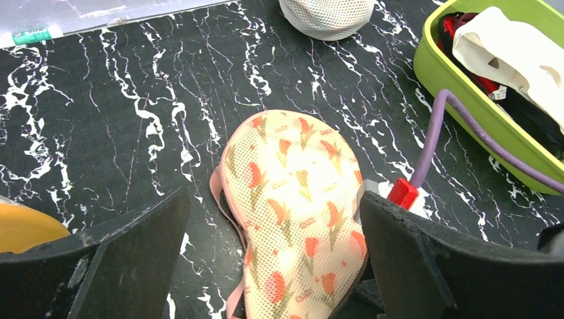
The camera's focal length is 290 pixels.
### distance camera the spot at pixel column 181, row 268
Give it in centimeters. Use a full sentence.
The image puts the spot at pixel column 181, row 268 at a depth of 32.9 cm.

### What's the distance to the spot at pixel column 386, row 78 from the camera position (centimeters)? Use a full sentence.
The depth of the spot at pixel column 386, row 78 is 48.2 cm.

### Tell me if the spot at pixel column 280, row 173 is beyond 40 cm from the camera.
no

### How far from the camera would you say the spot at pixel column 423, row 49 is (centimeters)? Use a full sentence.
From the look of it, the spot at pixel column 423, row 49 is 43.7 cm from the camera.

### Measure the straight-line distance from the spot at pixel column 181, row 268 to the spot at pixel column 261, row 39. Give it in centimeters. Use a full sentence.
A straight line from the spot at pixel column 181, row 268 to the spot at pixel column 261, row 39 would be 36.7 cm long.

